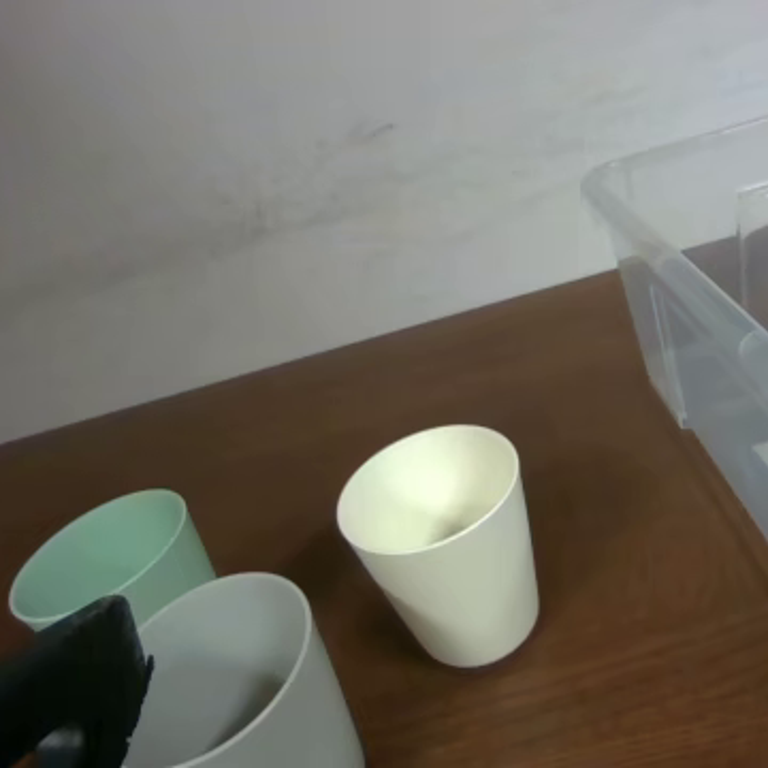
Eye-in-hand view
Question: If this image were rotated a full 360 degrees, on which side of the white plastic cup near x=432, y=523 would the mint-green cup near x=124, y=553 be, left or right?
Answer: Left

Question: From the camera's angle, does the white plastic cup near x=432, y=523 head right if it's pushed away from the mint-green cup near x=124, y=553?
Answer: Yes

